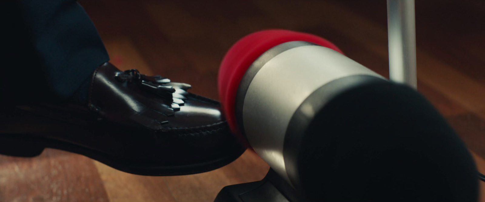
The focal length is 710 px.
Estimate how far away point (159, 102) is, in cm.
88.6
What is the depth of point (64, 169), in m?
0.964
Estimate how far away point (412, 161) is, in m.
0.593
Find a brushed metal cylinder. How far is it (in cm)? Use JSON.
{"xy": [288, 95], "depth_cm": 65.0}
